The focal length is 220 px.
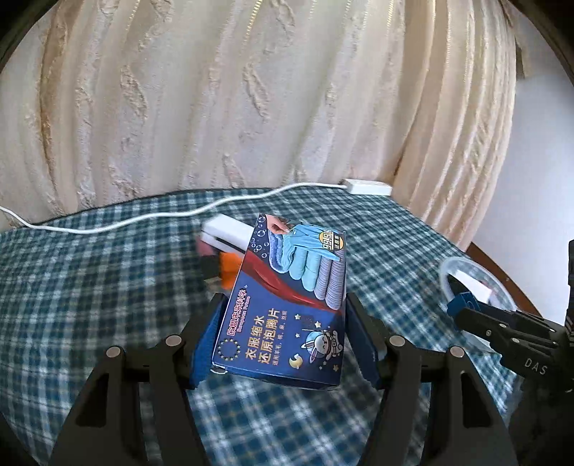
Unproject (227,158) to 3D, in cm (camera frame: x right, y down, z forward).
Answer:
(-11.3, -16.5, 41.9)

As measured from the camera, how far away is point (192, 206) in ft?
1.283

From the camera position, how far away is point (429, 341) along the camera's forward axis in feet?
0.710

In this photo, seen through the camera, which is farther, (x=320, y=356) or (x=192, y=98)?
(x=192, y=98)

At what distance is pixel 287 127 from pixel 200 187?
0.728ft

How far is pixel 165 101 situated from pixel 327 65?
0.319 meters

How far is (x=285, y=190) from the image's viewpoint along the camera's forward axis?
513mm

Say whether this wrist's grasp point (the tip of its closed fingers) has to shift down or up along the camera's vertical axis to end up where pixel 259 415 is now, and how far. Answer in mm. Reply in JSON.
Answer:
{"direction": "down", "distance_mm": 112}

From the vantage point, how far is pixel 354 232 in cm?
40.3

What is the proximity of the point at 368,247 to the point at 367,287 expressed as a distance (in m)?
0.104

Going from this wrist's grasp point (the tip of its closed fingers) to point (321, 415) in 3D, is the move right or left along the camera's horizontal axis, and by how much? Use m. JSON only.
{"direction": "right", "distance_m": 0.034}

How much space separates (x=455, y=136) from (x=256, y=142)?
0.637 m

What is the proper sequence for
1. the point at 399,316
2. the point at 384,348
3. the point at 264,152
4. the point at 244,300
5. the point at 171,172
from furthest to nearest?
the point at 264,152, the point at 171,172, the point at 399,316, the point at 244,300, the point at 384,348

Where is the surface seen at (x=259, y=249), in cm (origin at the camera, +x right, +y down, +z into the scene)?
(-1.3, 0.6, 12.3)

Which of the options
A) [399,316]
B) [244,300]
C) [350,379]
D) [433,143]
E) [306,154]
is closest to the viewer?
[244,300]

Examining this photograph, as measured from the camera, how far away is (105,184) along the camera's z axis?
12.56 inches

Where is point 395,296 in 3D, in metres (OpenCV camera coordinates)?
(0.160, 0.082, 0.278)

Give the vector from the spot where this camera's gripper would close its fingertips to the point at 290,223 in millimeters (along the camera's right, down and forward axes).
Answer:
(5, -44, 9)

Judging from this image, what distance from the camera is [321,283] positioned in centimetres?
11.2

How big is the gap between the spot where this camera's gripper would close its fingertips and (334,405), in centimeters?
12.7

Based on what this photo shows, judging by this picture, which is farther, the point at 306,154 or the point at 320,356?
the point at 306,154

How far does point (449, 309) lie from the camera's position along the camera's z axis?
150 mm

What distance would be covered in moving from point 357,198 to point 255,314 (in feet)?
1.709

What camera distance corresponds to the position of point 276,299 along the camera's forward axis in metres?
0.102

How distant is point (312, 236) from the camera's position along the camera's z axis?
13.4cm

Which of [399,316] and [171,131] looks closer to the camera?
[399,316]

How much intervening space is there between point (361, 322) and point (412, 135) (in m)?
0.641
